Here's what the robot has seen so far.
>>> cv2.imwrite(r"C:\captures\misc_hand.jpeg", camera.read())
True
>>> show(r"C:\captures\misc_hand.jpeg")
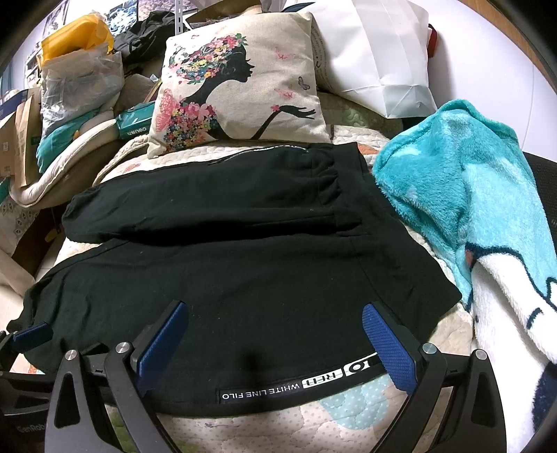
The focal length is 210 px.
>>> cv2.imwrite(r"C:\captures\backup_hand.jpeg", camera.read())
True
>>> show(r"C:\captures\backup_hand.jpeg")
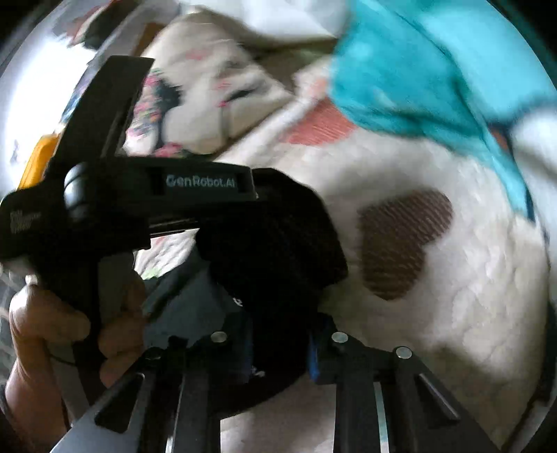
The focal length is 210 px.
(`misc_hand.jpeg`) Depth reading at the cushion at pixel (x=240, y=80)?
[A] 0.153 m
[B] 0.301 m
[B]

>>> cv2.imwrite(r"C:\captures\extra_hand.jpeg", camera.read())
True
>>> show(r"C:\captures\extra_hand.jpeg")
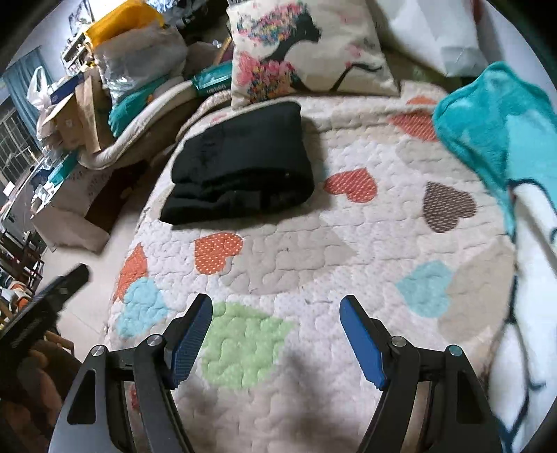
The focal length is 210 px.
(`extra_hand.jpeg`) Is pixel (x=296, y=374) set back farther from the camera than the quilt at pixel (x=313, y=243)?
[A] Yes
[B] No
[B]

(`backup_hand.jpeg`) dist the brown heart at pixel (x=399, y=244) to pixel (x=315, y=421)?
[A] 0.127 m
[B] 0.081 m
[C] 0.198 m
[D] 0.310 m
[A]

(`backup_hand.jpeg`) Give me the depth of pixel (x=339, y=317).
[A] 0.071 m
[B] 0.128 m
[B]

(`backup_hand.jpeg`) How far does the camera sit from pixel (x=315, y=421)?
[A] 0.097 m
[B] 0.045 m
[A]

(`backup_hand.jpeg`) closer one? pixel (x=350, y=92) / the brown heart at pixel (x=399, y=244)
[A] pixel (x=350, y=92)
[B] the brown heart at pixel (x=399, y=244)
[B]

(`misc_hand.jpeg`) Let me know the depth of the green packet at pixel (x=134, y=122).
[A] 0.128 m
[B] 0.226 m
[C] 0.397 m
[C]

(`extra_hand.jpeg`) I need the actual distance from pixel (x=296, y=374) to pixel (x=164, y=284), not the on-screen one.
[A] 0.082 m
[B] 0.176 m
[B]

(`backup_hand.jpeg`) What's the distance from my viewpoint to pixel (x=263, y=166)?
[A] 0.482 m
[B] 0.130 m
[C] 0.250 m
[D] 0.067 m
[C]

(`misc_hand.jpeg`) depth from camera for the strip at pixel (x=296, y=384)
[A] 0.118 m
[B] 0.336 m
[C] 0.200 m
[A]

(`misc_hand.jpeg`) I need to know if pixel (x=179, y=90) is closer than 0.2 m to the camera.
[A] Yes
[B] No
[B]

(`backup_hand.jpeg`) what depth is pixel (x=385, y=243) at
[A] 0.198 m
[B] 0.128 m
[B]

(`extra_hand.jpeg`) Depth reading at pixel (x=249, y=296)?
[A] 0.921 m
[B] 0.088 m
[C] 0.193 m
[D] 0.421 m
[C]

